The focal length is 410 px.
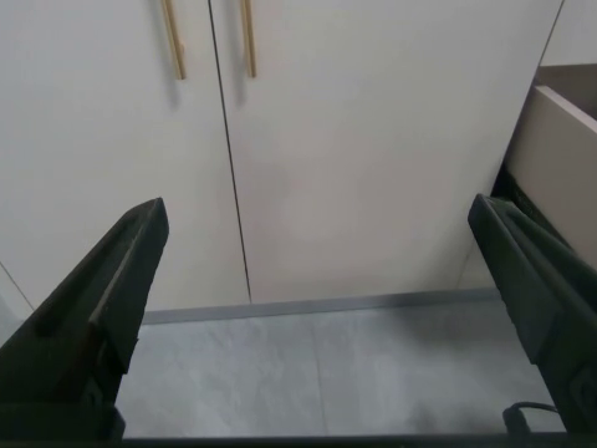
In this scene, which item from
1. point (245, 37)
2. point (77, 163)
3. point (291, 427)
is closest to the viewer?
point (245, 37)

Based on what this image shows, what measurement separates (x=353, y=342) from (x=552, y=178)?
515 millimetres

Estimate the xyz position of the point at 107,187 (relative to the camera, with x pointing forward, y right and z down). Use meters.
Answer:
(0.588, -0.284, -0.055)

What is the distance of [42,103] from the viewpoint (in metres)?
0.494

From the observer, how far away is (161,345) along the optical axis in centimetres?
88.1

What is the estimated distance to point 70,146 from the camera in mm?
538

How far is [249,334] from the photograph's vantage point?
897 millimetres

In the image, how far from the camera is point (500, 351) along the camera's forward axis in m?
0.860

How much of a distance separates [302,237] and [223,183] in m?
0.176

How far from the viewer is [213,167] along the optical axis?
0.585 meters

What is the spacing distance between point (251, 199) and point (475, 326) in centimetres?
60.6

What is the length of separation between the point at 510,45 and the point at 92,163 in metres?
0.578

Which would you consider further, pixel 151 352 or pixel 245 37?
pixel 151 352

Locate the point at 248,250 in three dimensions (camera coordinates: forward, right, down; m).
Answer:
(0.712, -0.089, 0.047)

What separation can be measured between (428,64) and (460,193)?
24.0 cm

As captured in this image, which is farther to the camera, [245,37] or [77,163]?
[77,163]

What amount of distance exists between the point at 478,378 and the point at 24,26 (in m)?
0.945

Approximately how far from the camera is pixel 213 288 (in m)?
0.772

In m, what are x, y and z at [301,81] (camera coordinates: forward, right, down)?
(0.508, 0.004, -0.181)

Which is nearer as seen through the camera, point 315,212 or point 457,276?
point 315,212

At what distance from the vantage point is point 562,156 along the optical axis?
0.525 metres

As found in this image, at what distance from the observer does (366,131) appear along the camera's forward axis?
569 millimetres

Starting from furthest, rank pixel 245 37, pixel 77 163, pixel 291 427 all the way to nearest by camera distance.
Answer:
pixel 291 427 → pixel 77 163 → pixel 245 37
